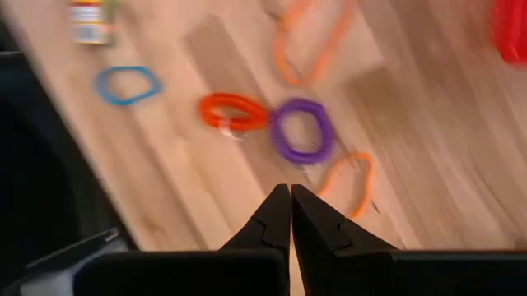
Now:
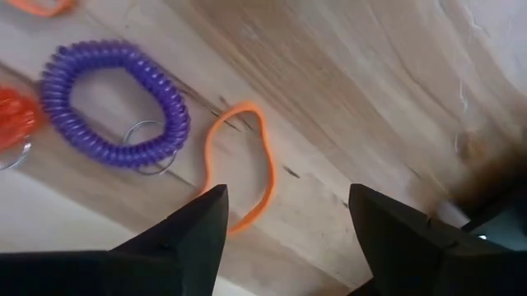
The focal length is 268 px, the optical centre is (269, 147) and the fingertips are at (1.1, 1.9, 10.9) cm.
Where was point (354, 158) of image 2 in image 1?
[425, 222]
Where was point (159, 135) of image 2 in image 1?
[312, 152]
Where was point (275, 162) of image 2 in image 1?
[368, 196]
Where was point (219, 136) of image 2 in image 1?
[342, 166]
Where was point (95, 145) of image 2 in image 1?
[281, 144]
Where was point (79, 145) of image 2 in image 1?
[275, 141]
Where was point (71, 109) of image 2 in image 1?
[280, 124]
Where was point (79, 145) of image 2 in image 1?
[274, 141]
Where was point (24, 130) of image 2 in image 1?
[255, 126]
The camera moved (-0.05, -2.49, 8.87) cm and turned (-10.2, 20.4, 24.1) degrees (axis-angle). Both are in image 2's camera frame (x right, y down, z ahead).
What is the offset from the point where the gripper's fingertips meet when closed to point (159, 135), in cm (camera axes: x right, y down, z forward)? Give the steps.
Same point in image 1: (312, 152)
Lens distortion: small
Without the rotation = (312, 152) rotated by (10.2, -20.4, -24.1) degrees = (206, 107)
Parallax in x = 206 - 159 = 47 px
Pixels from centre = 206 - 269 = -63 px
Depth = (focal length * move right - pixels from centre * move ahead) / parallax = (268 * (-0.05) - (-63) * 8.87) / 47 = (-13.4 - (-558.81)) / 47 = 545.41 / 47 = 11.6 cm
Right of the camera = (x - centre x) * depth / focal length = (159 - 269) * 11.6 / 268 = -4.8 cm
Down from the camera = (y - centre y) * depth / focal length = (135 - 147) * 11.6 / 268 = -0.5 cm
From the fingertips = (right, down, depth) - fingertips = (-4.8, -0.5, 11.6) - (1.1, 1.9, 10.9) = (-5.9, -2.4, 0.7) cm
Is that point where the fingertips would close? no
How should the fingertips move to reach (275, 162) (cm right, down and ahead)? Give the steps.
Same point in image 1: (368, 196)
Lens distortion: small
Without the rotation = (368, 196) rotated by (10.2, -20.4, -24.1) degrees = (271, 125)
Parallax in y = 125 - 162 = -37 px
Pixels from centre = 125 - 147 = -22 px
Depth = (focal length * move down - pixels from centre * move ahead) / parallax = (268 * (-2.49) - (-22) * 8.87) / (-37) = (-667.32 - (-195.14)) / (-37) = -472.18 / (-37) = 12.8 cm
Right of the camera = (x - centre x) * depth / focal length = (275 - 269) * 12.8 / 268 = 0.3 cm
Down from the camera = (y - centre y) * depth / focal length = (162 - 147) * 12.8 / 268 = 0.7 cm
From the fingertips = (right, down, depth) - fingertips = (0.3, 0.7, 12.8) - (1.1, 1.9, 10.9) = (-0.8, -1.2, 1.9) cm
Is that point where the fingertips would close? no
